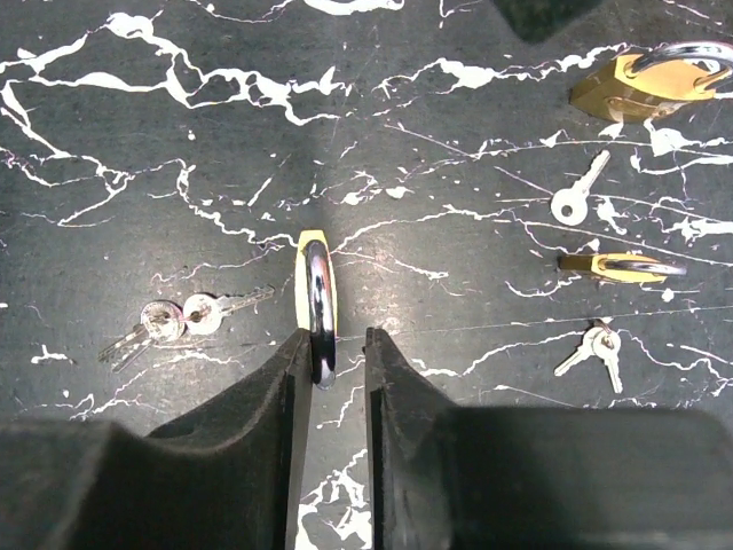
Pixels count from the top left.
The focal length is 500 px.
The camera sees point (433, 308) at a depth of 249 millimetres.
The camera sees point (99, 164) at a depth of 232 millimetres.
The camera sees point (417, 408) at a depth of 86 millimetres.
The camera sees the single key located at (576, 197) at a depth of 253 millimetres.
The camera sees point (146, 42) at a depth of 232 millimetres.
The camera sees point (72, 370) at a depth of 235 millimetres.
